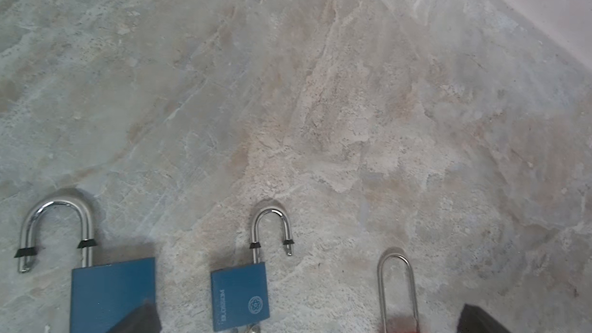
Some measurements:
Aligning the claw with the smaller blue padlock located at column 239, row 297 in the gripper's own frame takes 4.3 cm to the left and 9.6 cm down.
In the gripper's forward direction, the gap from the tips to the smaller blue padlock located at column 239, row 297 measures 8.6 cm.
